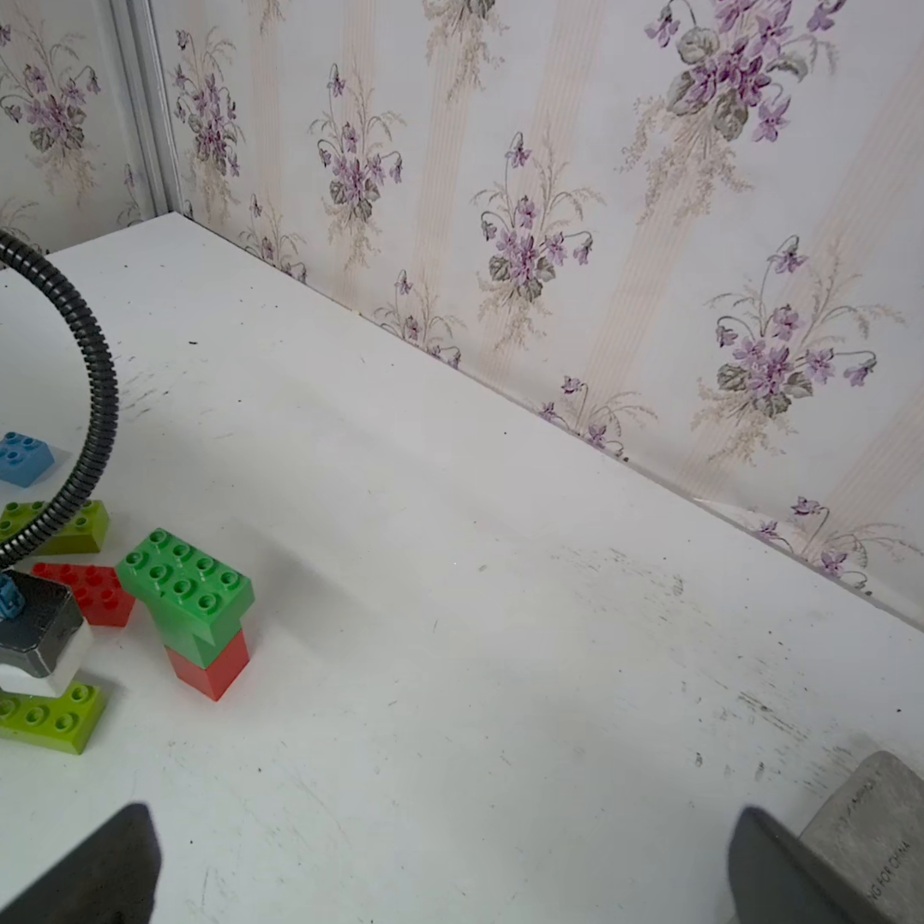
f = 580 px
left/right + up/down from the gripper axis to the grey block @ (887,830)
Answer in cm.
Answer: 25.4 centimetres right / 20.5 centimetres down
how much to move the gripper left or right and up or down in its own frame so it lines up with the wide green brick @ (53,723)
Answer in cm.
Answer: 21.1 centimetres left / 15.4 centimetres down
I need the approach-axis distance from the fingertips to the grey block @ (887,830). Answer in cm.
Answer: 15.3 centimetres
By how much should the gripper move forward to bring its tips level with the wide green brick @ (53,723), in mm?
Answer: 174 millimetres
